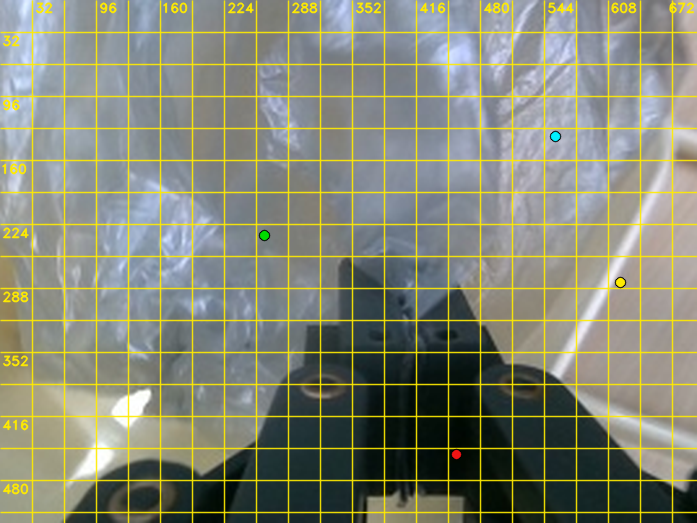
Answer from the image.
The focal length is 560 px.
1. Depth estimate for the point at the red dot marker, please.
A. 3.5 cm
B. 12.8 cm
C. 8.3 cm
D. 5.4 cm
C
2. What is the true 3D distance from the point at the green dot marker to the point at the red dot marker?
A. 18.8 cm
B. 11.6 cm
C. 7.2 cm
C
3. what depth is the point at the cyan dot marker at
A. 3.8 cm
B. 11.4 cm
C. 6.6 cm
B
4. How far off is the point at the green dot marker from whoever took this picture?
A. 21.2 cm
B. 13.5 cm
B
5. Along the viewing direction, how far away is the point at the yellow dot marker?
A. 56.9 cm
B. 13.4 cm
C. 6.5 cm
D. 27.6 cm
D
